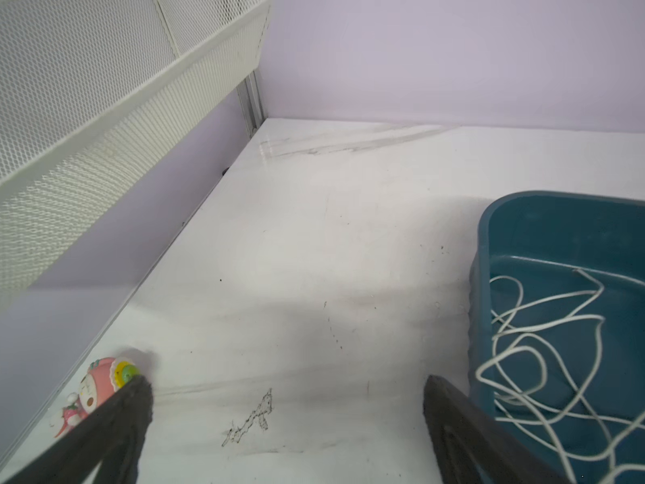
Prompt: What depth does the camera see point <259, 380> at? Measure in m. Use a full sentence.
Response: Point <259, 380> is at a depth of 0.217 m.

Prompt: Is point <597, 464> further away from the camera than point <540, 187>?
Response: nope

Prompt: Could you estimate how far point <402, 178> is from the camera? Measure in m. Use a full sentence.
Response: The distance from the camera to point <402, 178> is 0.354 m.

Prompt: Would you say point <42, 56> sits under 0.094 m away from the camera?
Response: nope

